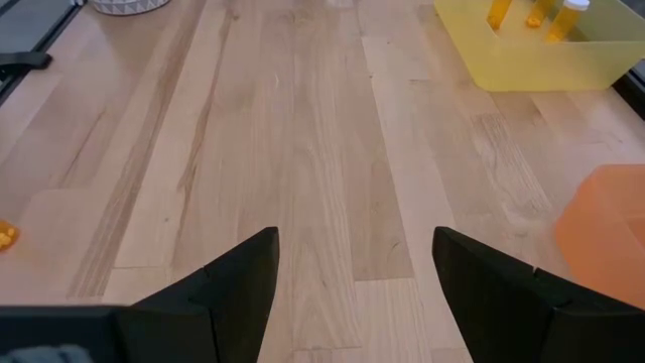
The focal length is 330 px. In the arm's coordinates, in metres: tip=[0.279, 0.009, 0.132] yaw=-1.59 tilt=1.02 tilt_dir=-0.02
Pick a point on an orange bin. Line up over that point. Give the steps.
Orange bin: pixel (601, 222)
Spot straight below the gripper: (340, 340)
Error right in the picture ≈ 0.181 m
Error up in the picture ≈ 0.063 m
Picture right, in the arm's axes = (cos(yaw), sin(yaw)) = (cos(-1.59), sin(-1.59)) = (-0.019, -1.000)
Picture up, in the arm's axes = (-sin(yaw), cos(yaw)) = (1.000, -0.019)
Move = error right × picture right + error up × picture up = 0.181 × (-0.019, -1.000) + 0.063 × (1.000, -0.019) = (0.060, -0.182) m
Goal = tip + move = (0.279, 0.009) + (0.060, -0.182) = (0.339, -0.173) m
Distance to move = √(0.060² + (-0.182)²) = 0.192 m
Lined up to begin with (within 0.02 m)? 0.192 ≥ 0.02, so no
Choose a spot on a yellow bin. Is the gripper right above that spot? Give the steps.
Yellow bin: pixel (514, 62)
Spot straight below the gripper: (340, 340)
Error right in the picture ≈ 0.199 m
Error up in the picture ≈ 0.271 m
Picture right, in the arm's axes = (cos(yaw), sin(yaw)) = (cos(-1.59), sin(-1.59)) = (-0.019, -1.000)
Picture up, in the arm's axes = (-sin(yaw), cos(yaw)) = (1.000, -0.019)
Move = error right × picture right + error up × picture up = 0.199 × (-0.019, -1.000) + 0.271 × (1.000, -0.019) = (0.267, -0.204) m
Goal = tip + move = (0.279, 0.009) + (0.267, -0.204) = (0.546, -0.195) m
Distance to move = √(0.267² + (-0.204)²) = 0.336 m
Lined up (within 0.02 m)? 0.336 ≥ 0.02, so no
